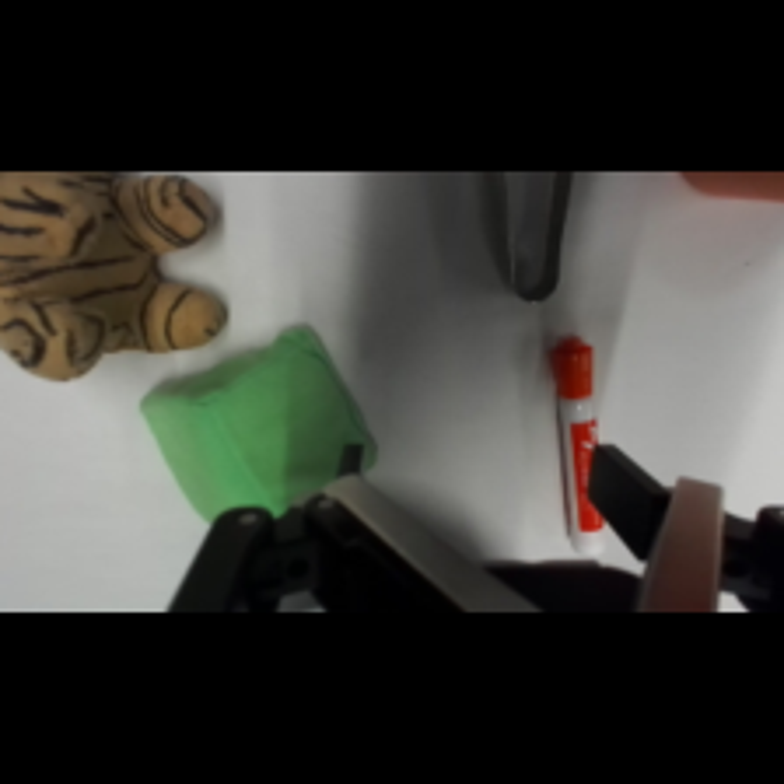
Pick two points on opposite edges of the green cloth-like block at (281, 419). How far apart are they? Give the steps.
Physical size ≈ 9.3 cm
Opposite edges: (176, 473), (345, 388)
Size in the image = √((345 − 176)² + (473 − 388)²) = 189 px
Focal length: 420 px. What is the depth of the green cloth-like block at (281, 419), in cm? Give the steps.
Depth = focal length × physical size ÷ size in the image = 420 × 9.3 ÷ 189 = 20.7 cm
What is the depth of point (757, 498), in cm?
24.6
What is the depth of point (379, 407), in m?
0.228
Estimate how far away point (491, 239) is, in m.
0.201
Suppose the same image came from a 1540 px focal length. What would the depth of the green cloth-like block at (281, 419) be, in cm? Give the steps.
Depth = focal length × physical size ÷ size in the image = 1540 × 9.3 ÷ 189 = 75.8 cm
